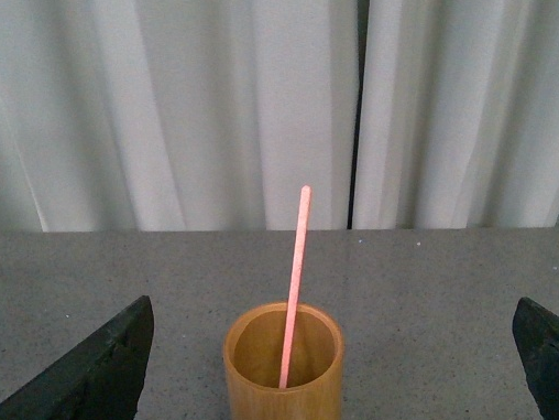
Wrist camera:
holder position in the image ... column 283, row 392
